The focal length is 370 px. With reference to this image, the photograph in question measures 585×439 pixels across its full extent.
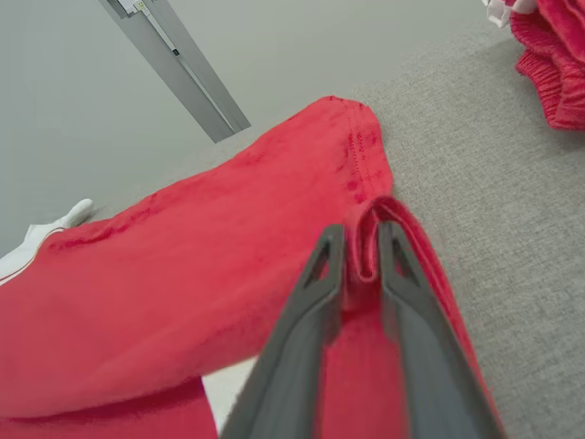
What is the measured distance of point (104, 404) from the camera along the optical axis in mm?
168

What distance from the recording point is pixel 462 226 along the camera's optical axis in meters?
0.149

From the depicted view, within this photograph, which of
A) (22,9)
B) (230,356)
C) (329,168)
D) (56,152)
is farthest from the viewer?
(56,152)

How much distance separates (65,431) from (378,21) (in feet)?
1.941

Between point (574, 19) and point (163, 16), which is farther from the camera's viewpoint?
point (163, 16)

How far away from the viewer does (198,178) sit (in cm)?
27.2

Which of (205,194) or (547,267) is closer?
(547,267)

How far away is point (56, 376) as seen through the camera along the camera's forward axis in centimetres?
20.2

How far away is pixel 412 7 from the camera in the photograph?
531mm

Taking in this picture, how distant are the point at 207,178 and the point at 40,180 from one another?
0.600 m

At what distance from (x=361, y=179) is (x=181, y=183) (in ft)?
0.486

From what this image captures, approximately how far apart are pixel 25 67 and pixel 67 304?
512 mm

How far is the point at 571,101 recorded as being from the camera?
12.8 centimetres

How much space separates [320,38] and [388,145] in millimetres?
427

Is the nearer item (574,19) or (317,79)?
(574,19)

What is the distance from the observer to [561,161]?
0.145 m

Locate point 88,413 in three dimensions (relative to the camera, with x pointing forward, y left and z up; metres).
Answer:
(0.176, 0.088, -0.084)

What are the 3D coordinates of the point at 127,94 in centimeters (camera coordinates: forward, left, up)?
(61.8, 25.9, 19.9)

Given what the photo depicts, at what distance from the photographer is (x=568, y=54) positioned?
0.134m

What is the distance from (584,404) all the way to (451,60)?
230 millimetres

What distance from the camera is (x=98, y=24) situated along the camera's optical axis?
55.0 cm

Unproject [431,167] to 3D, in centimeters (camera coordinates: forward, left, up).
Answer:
(18.1, -7.2, 2.7)

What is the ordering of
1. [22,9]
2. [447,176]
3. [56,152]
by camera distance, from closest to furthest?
[447,176]
[22,9]
[56,152]
